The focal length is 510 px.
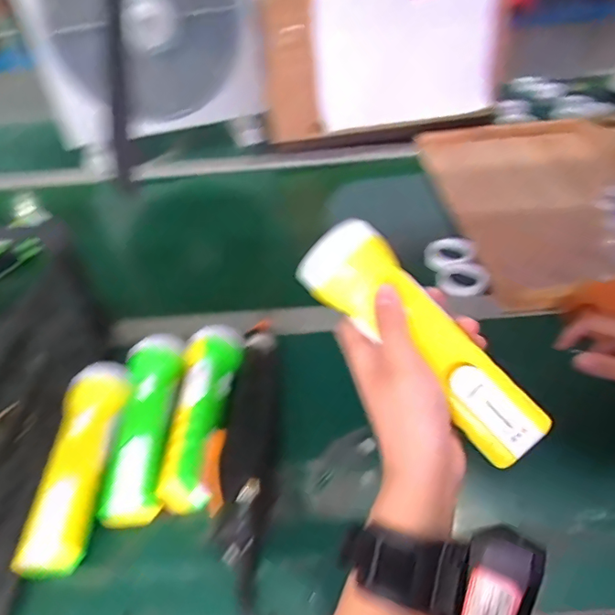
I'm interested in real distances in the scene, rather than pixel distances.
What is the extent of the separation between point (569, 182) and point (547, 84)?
1.421 feet

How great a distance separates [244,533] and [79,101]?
993 millimetres

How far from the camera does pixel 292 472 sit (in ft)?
1.479

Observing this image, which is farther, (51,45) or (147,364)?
(51,45)

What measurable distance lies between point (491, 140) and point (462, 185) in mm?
123

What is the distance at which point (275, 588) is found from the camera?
366mm

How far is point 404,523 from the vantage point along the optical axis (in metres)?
0.268

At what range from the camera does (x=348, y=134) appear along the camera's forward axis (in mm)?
979

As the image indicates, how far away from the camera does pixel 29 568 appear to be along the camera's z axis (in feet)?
1.238

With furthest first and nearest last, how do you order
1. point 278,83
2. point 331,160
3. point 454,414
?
point 331,160 > point 278,83 > point 454,414

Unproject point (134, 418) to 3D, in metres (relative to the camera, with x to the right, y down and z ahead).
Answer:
(-0.152, 0.098, 0.451)

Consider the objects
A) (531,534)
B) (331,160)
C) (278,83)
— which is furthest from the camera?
(331,160)

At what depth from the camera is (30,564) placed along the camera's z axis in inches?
14.84

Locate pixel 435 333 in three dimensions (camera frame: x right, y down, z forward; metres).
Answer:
(0.077, 0.016, 0.307)

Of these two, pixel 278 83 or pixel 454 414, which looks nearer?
pixel 454 414

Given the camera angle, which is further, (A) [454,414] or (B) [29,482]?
(B) [29,482]

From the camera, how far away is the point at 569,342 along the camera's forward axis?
0.458m

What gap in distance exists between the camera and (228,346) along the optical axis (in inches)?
20.15

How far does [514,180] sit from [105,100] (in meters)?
0.839

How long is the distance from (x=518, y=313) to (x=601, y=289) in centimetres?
9.2

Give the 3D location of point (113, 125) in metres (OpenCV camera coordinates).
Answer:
(-0.406, -0.381, 1.072)

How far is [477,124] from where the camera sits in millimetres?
1017

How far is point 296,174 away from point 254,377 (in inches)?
22.95
